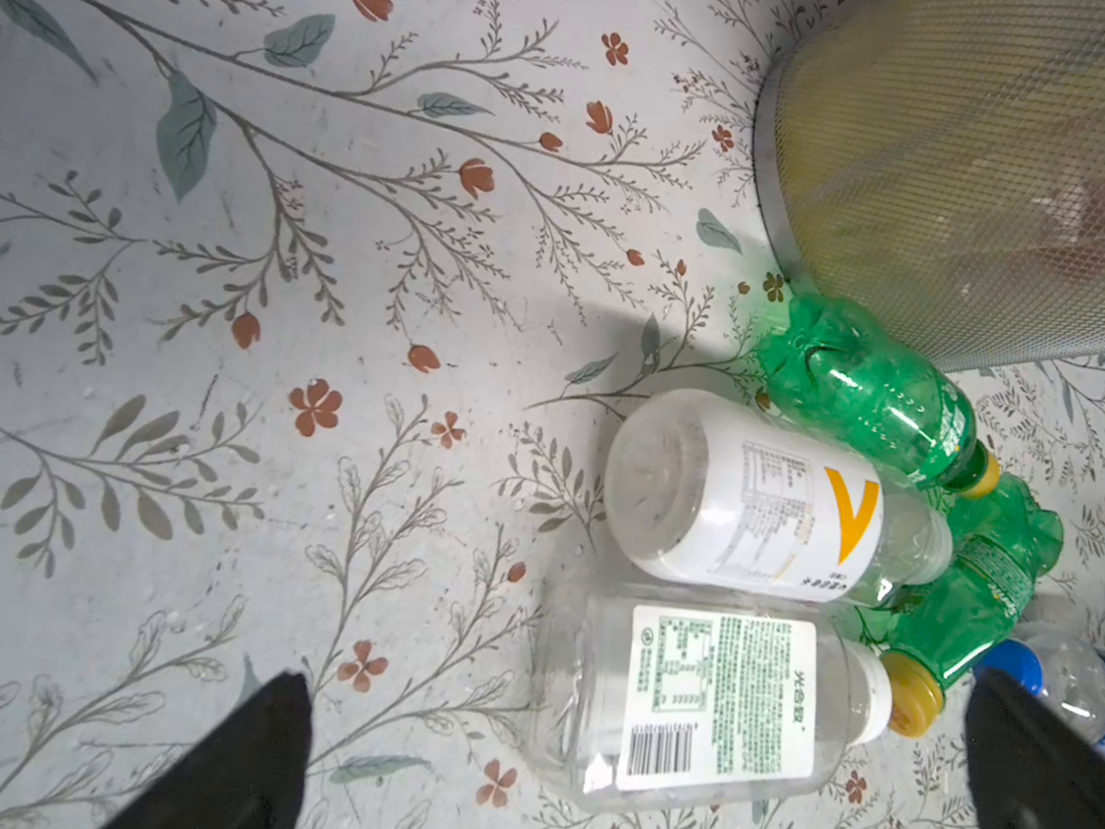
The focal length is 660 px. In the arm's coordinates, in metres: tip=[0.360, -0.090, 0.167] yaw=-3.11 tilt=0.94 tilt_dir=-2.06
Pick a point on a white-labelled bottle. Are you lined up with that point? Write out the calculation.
White-labelled bottle: at (748, 506)
Where the gripper would land if lowered vertically: (365, 629)
Offset right in the image ≈ 0.107 m
Offset up in the image ≈ 0.036 m
Image right, in the arm's axes = (cos(yaw), sin(yaw)) = (cos(-3.11), sin(-3.11)) = (-1.000, -0.032)
Image up, in the arm's axes = (-sin(yaw), cos(yaw)) = (0.032, -1.000)
Move = offset right × image right + offset up × image up = 0.107 × (-1.000, -0.032) + 0.036 × (0.032, -1.000) = (-0.106, -0.039) m
Target = tip + move = (0.360, -0.090) + (-0.106, -0.039) = (0.254, -0.129) m
Length of the move = √((-0.106)² + (-0.039)²) = 0.113 m
Lined up (within 0.02 m)? 0.113 ≥ 0.02, so no
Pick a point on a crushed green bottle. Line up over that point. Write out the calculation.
Crushed green bottle: at (847, 378)
Where the gripper would land if lowered vertically: (365, 629)
Offset right in the image ≈ 0.190 m
Offset up in the image ≈ 0.093 m
Image right, in the arm's axes = (cos(yaw), sin(yaw)) = (cos(-3.11), sin(-3.11)) = (-1.000, -0.032)
Image up, in the arm's axes = (-sin(yaw), cos(yaw)) = (0.032, -1.000)
Move = offset right × image right + offset up × image up = 0.190 × (-1.000, -0.032) + 0.093 × (0.032, -1.000) = (-0.187, -0.099) m
Target = tip + move = (0.360, -0.090) + (-0.187, -0.099) = (0.173, -0.189) m
Length of the move = √((-0.187)² + (-0.099)²) = 0.212 m
Lined up to begin with (within 0.02 m)? 0.212 ≥ 0.02, so no
